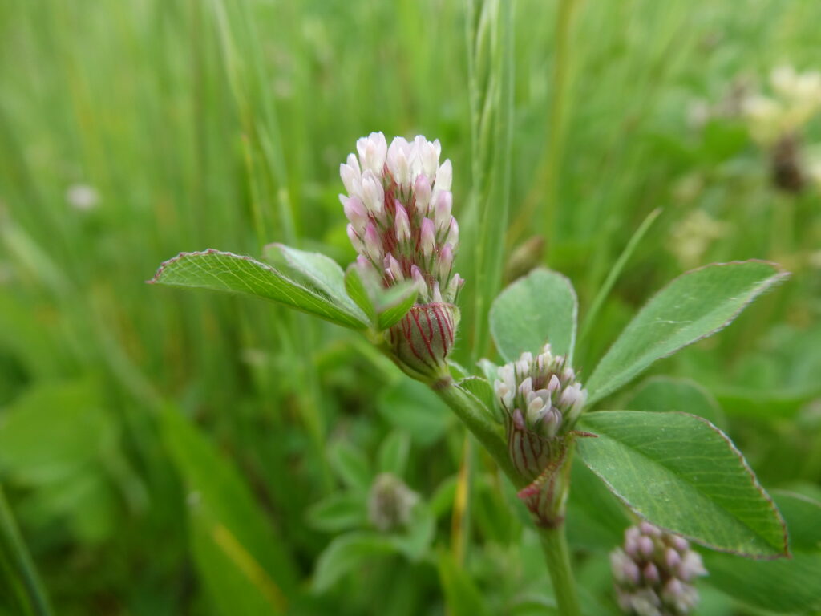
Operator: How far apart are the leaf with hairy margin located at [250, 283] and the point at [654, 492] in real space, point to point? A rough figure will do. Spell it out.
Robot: three centimetres
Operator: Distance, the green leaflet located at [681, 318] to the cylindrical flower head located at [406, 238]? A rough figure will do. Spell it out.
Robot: two centimetres
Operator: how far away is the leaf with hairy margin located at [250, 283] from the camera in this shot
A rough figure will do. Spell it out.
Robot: six centimetres
